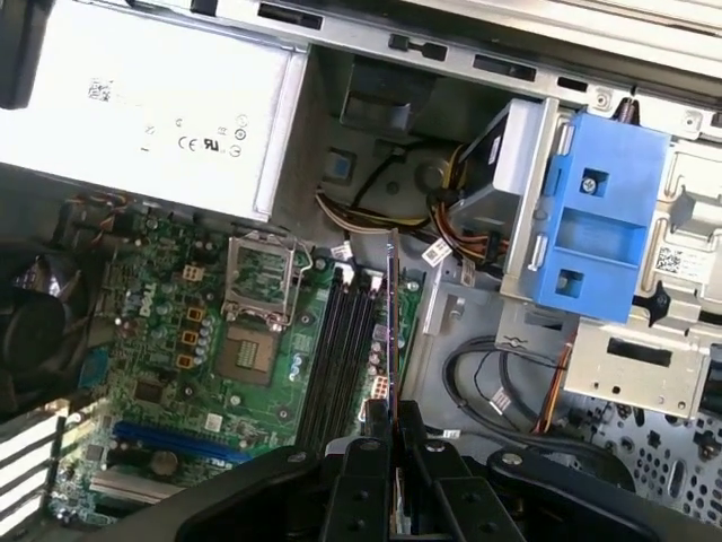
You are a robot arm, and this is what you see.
What are the camera-frame x, y, z coordinates of the white printed label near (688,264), in centimeters? The axes are x right, y up, z backward.
Answer: (14.5, 0.5, -19.5)
how far is the blue drive bracket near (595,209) from the camera along each axis (x right, y up, z backward)? give three numbers in centimeters.
Answer: (9.8, 2.8, -18.5)
